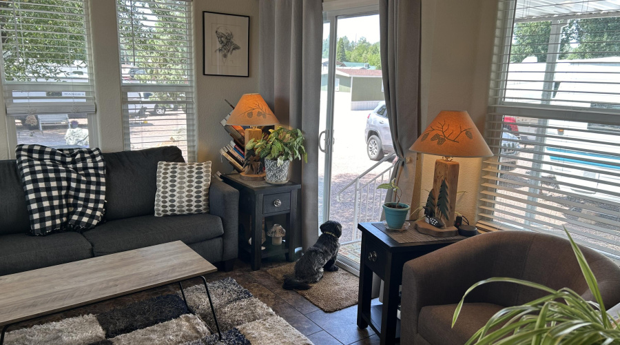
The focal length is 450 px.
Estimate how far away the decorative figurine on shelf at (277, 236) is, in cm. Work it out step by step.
Opposite edges: (276, 223), (276, 245)
Real size ≈ 18.1 cm
Apparent size = 245 − 223 = 22 px
Depth = focal length × real size / apparent size = 450 × 18.1 / 22 = 370.2 cm
